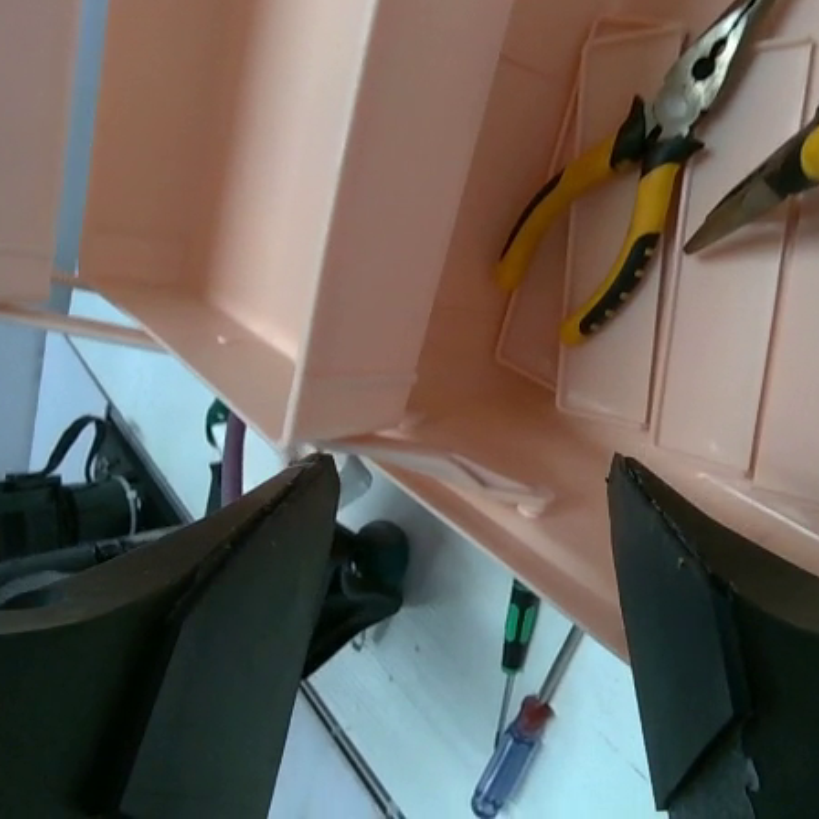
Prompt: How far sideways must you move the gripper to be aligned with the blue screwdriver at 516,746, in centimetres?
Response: Should be 1.3 cm to the right.

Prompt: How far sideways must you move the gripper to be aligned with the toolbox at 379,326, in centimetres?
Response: Should be 3.1 cm to the left.

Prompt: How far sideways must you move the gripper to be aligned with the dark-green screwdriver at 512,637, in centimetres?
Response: Should be 1.1 cm to the right.

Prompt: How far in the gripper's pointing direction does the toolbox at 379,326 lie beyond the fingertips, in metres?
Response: About 0.067 m.

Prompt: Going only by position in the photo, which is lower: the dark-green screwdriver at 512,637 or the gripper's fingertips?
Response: In the photo, the dark-green screwdriver at 512,637 appears lower than the gripper's fingertips.

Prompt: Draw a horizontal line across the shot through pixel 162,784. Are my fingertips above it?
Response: Yes.

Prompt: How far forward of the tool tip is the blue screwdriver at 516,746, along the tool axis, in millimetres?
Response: The blue screwdriver at 516,746: 5 mm.

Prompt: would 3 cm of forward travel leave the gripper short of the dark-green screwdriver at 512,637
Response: Yes

